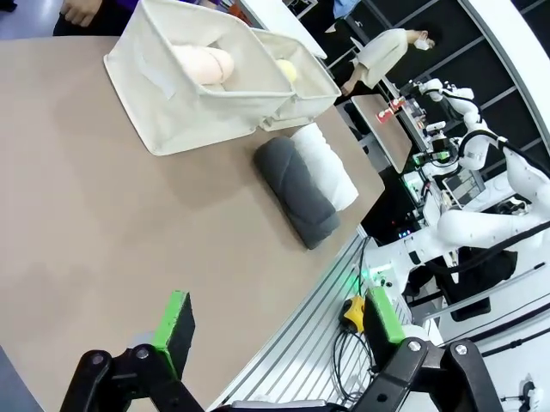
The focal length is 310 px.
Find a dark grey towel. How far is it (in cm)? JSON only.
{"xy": [312, 215], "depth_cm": 56.3}
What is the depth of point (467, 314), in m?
2.014
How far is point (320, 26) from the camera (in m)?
3.396
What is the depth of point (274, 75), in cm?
58.4
